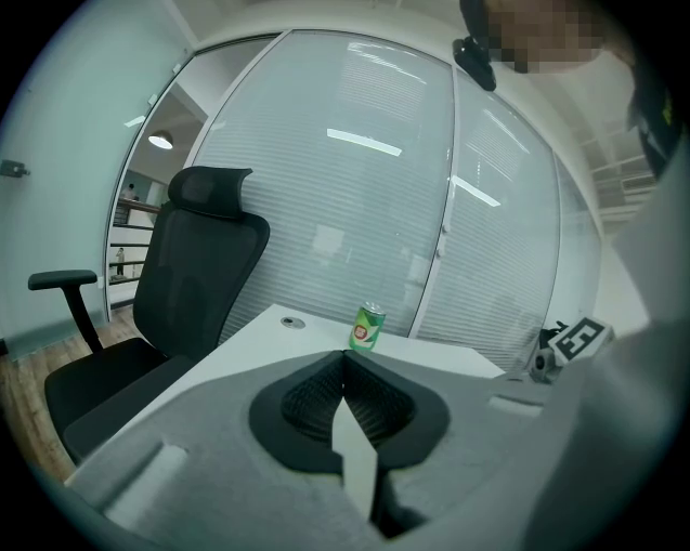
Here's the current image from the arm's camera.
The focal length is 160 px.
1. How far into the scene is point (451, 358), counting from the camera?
43.6 cm
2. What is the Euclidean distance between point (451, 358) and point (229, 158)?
109.2 cm
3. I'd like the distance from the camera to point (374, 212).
54.7 cm
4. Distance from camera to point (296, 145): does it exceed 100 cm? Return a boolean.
False
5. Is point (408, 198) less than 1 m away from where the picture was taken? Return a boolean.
True
